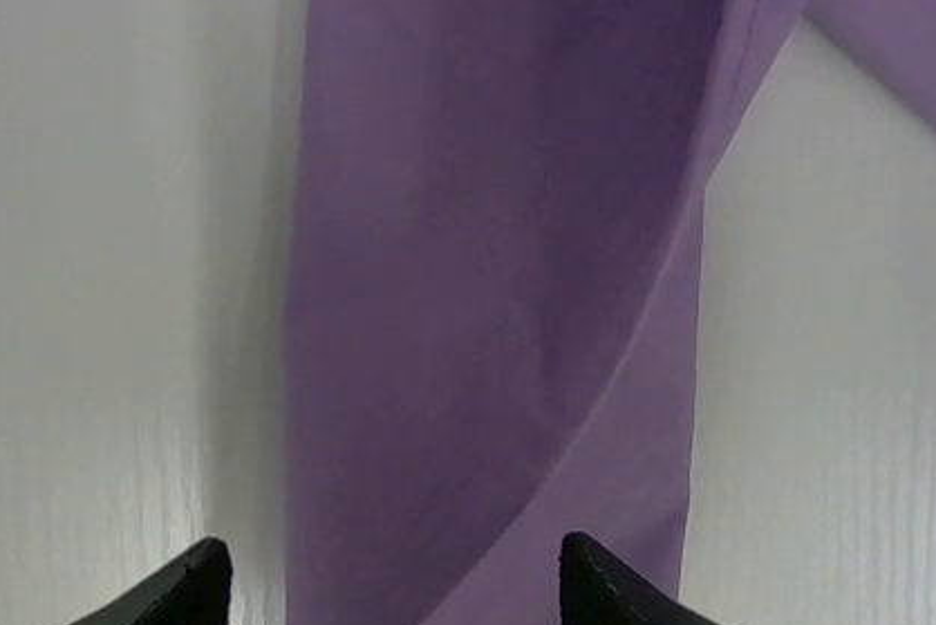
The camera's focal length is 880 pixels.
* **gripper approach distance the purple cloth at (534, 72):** 108 millimetres
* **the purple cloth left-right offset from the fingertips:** right: 33 millimetres
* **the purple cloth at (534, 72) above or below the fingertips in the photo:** above
